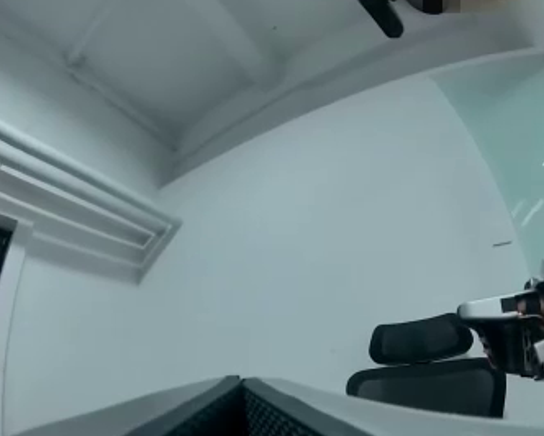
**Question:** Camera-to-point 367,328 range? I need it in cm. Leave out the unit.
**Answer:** 97.6

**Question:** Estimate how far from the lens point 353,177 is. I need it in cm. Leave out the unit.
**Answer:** 133.8

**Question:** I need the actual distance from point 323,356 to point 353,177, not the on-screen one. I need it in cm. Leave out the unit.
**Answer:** 92.1

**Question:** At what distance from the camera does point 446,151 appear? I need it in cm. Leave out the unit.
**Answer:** 114.3

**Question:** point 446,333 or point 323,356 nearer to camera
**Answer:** point 446,333

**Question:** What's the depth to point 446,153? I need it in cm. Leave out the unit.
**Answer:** 114.0

